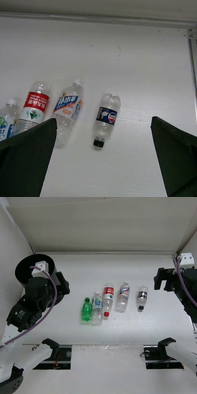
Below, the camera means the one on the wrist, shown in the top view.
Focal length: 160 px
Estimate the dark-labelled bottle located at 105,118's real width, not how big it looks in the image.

0.054 m

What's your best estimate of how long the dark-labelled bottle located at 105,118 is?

0.151 m

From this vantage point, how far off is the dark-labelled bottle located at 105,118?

0.455 m

